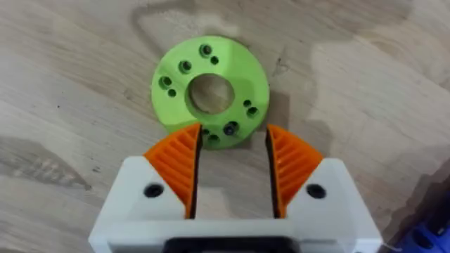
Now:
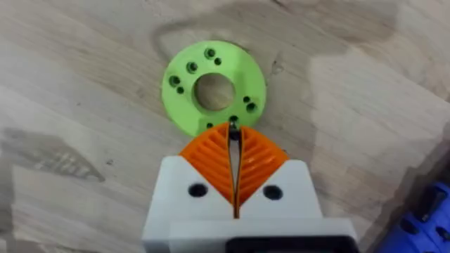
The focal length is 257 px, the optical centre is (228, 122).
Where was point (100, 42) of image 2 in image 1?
[80, 36]
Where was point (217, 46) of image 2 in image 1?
[214, 42]
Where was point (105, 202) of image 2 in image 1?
[92, 211]
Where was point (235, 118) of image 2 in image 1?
[235, 123]
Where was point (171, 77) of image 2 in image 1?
[161, 78]
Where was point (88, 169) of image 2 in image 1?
[72, 176]
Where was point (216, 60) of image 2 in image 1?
[213, 58]
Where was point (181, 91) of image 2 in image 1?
[173, 93]
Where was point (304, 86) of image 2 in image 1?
[311, 87]
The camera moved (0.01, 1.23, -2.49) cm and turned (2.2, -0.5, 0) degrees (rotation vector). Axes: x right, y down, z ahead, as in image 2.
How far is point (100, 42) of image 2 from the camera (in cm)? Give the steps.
In image 1: (80, 36)
Lens distortion: small
Without the rotation = (80, 36) rotated by (-2.2, 0.5, 0) degrees = (85, 47)
Disparity in x = 85 - 100 = -15 px
Pixels from centre = 85 - 228 = -143 px
Depth = (focal length * move right - pixels from centre * move ahead) / disparity = (257 * 0.01 - (-143) * (-2.49)) / (-15) = (2.57 - 356.07) / (-15) = -353.5 / (-15) = 23.6 cm
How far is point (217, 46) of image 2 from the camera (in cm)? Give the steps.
In image 1: (214, 42)
Lens distortion: small
Without the rotation = (214, 42) rotated by (-2.2, 0.5, 0) degrees = (216, 53)
Disparity in y = 53 - 46 = 7 px, too small to triangulate
Estimated depth ~ 20.7 cm
